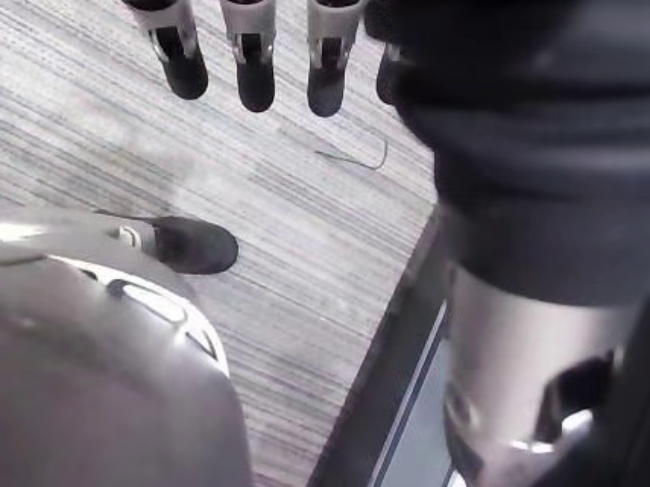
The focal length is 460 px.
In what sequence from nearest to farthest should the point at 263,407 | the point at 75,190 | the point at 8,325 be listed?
the point at 8,325
the point at 75,190
the point at 263,407

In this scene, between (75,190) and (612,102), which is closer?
(612,102)

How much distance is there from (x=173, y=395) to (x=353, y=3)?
0.125 meters

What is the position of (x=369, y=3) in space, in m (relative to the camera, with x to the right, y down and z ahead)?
(0.007, -0.038, 0.070)

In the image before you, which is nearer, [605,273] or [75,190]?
[605,273]

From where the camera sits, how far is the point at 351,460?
0.562m

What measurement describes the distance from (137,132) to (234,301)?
0.787ft

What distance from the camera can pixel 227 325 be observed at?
0.584 m

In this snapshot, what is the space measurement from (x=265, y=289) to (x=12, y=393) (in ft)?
1.656

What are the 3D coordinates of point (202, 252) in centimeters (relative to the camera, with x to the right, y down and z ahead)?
(-14.5, 1.0, 54.4)

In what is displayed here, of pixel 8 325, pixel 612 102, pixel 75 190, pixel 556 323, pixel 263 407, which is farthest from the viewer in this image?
pixel 263 407

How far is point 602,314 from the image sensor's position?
0.235 feet

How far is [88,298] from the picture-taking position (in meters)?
0.141

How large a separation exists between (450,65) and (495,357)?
49 millimetres

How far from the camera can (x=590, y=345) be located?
75mm

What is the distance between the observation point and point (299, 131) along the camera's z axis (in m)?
0.608

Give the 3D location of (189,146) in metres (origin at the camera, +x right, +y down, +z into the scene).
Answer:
(-0.170, -0.122, 0.563)

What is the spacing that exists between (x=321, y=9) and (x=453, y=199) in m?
0.090

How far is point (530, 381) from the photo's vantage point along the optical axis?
3.16 inches

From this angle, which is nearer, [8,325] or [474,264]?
[474,264]

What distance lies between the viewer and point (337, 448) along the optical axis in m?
0.615

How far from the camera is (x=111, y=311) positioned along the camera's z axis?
14.5cm

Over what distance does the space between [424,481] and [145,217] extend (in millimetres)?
433
